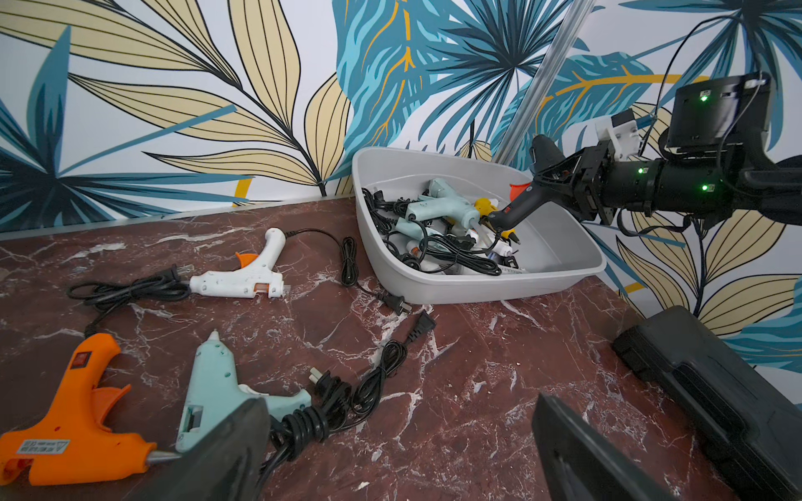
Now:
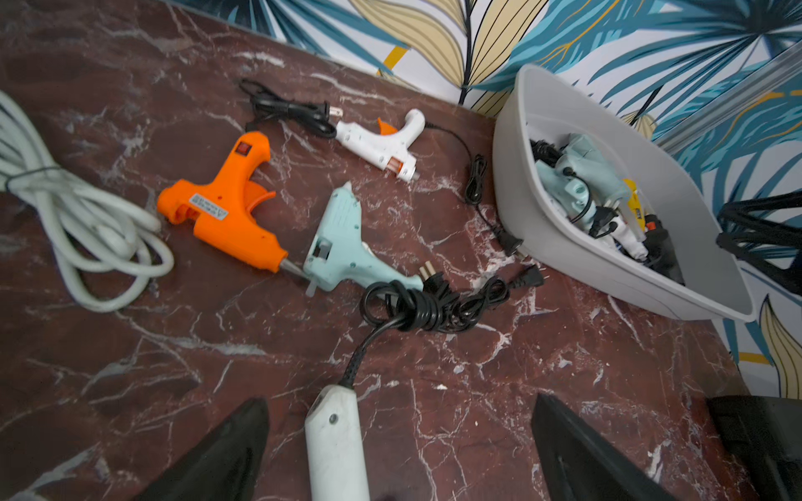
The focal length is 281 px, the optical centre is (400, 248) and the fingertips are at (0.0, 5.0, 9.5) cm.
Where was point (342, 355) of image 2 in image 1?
out of view
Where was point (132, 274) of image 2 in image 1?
out of view
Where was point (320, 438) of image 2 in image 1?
out of view
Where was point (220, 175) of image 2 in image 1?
[55, 403]
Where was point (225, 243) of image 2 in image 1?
[71, 476]
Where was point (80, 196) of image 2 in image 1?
out of view
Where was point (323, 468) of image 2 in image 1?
out of view
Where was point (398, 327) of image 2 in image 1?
[286, 459]
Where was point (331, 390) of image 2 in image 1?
out of view
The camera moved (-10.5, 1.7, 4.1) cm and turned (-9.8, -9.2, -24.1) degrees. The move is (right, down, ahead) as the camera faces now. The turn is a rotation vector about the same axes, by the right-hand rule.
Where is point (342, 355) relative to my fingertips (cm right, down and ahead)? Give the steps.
Same point in image 1: out of view, so can't triangulate
Depth by eye ≈ 24.6 cm
Right of the camera ≈ -5.1 cm
Down from the camera ≈ 8.7 cm
From the fingertips = (right, down, depth) − fingertips = (-5.1, 8.7, 24.6) − (0.0, 5.0, 9.5) = (-5.1, 3.7, 15.1) cm
Between the fingers? no
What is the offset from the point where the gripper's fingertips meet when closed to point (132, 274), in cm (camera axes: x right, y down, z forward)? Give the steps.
Same point in image 1: out of view, so can't triangulate
Depth by eye ≈ 18.8 cm
Right of the camera ≈ -18.0 cm
Down from the camera ≈ 1.6 cm
From the fingertips = (right, down, depth) − fingertips = (-18.0, 1.6, 18.8) − (0.0, 5.0, 9.5) = (-18.0, -3.4, 9.3) cm
Between the fingers? no
